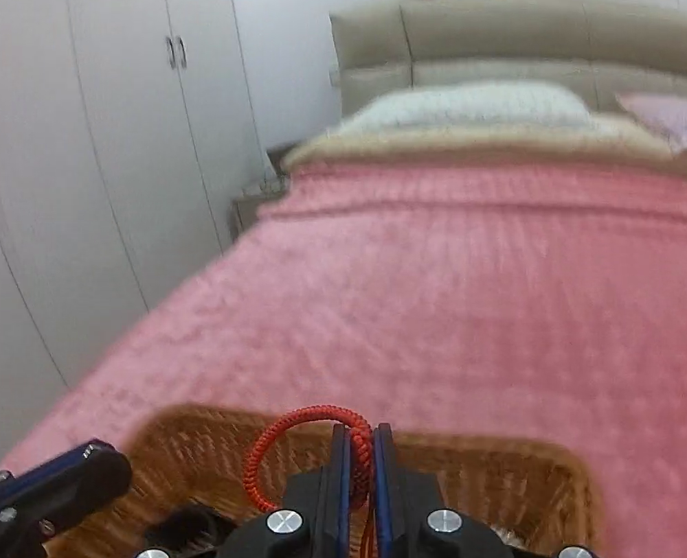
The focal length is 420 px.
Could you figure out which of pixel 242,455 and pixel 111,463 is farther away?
Pixel 242,455.
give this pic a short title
gripper holding a red cord in a bedroom
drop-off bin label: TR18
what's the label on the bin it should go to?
TR18
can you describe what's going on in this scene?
a black gripper is holding a loop of red braided cord above a brown woven basket. behind it is a bed with a pink cover, pillows and a padded beige headboard. white wardrobe doors line the left side.
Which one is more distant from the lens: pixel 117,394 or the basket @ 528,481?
Pixel 117,394.
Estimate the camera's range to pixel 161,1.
127.8 centimetres.
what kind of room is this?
a bedroom
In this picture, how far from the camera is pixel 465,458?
20.6 centimetres.
